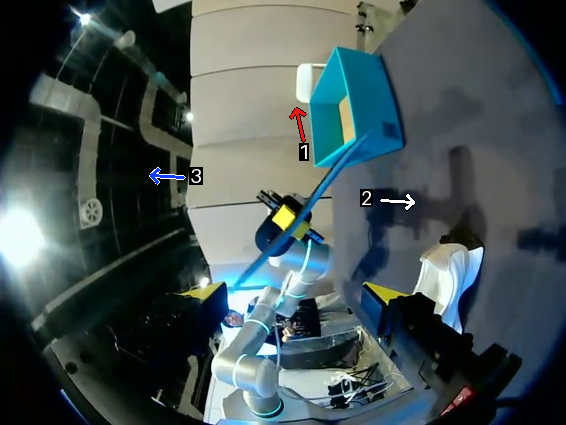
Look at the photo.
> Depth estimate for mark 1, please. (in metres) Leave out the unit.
1.70
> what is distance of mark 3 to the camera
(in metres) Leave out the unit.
3.71
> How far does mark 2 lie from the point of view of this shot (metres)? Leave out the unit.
0.38
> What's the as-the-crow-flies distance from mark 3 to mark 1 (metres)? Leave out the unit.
4.27
